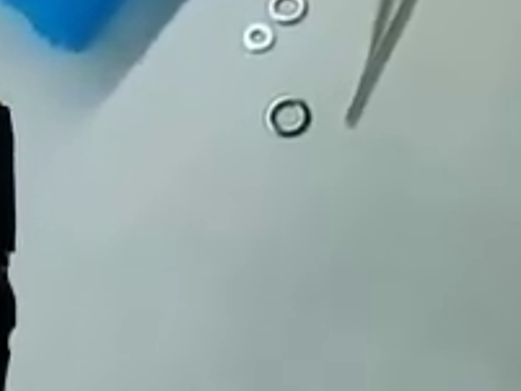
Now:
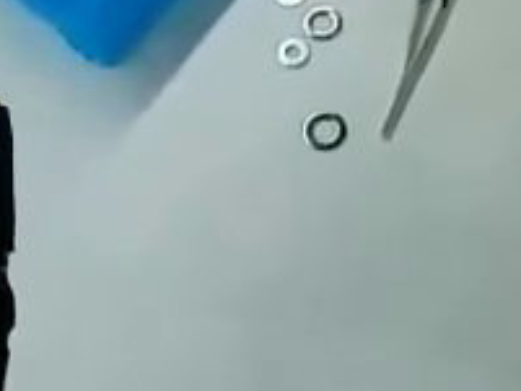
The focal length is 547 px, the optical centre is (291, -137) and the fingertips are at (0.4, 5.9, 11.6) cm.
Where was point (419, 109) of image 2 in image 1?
[385, 95]
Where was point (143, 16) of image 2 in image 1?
[108, 1]
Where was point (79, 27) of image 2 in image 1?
[45, 12]
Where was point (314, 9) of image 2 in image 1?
out of view
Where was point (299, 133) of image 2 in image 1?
[263, 119]
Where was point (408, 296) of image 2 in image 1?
[381, 288]
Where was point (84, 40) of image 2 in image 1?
[50, 25]
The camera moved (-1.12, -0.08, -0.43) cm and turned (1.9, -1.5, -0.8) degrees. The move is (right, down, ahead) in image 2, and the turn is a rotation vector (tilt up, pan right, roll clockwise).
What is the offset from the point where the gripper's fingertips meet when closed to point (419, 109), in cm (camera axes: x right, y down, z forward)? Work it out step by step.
In image 1: (385, 95)
Lens distortion: too large to triangulate
Depth ≈ 22.4 cm
Right of the camera ≈ 5.8 cm
Down from the camera ≈ 11.1 cm
Offset = (right, down, depth) - fingertips = (5.8, 11.1, 22.4) - (0.4, 5.9, 11.6) = (5.4, 5.2, 10.8) cm
Between the fingers? no
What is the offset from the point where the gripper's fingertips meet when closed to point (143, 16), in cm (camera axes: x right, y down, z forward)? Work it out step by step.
In image 1: (108, 1)
Lens distortion: too large to triangulate
Depth ≈ 25.6 cm
Right of the camera ≈ -7.3 cm
Down from the camera ≈ 7.6 cm
Offset = (right, down, depth) - fingertips = (-7.3, 7.6, 25.6) - (0.4, 5.9, 11.6) = (-7.7, 1.7, 14.0) cm
Between the fingers? no
